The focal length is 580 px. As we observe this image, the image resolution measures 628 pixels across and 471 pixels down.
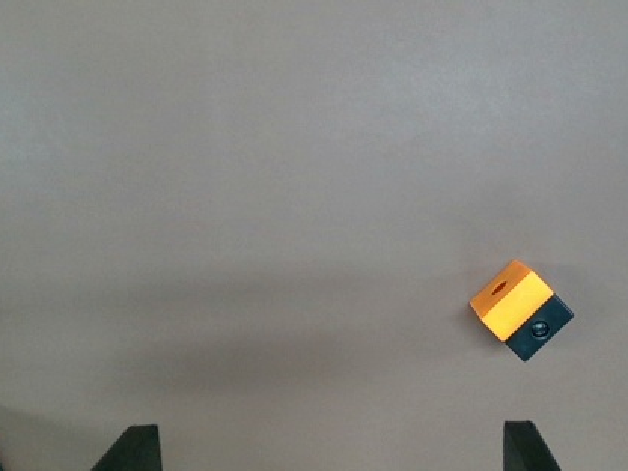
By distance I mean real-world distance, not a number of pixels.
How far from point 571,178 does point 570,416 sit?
27.6 centimetres

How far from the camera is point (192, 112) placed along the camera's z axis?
65.4 cm

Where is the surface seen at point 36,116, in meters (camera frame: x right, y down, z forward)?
(-0.305, -0.132, 0.671)

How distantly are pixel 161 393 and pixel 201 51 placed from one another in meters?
0.390

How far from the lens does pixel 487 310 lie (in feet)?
1.905

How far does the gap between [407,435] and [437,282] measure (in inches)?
7.28

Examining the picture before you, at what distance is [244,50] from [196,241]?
0.218 meters

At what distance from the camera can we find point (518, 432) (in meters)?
0.170

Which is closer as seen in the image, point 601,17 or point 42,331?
point 601,17

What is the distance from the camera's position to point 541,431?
66.0 centimetres

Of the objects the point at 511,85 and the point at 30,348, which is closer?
the point at 511,85

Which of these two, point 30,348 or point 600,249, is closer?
point 600,249

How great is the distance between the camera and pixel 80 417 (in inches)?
27.92

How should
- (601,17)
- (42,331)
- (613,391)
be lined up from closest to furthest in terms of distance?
(601,17), (613,391), (42,331)

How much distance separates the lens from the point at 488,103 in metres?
0.620

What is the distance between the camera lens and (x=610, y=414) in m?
0.650

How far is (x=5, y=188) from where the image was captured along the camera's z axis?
68.4cm

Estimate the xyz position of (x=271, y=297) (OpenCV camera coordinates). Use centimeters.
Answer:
(-4.6, 7.0, 67.1)

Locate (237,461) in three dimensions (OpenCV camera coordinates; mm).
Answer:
(-88, 264, 700)

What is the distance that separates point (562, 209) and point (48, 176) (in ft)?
1.886

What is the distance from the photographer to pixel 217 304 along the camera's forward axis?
2.224 feet

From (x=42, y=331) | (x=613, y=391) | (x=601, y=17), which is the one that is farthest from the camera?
(x=42, y=331)

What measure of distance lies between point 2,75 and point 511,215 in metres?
0.584
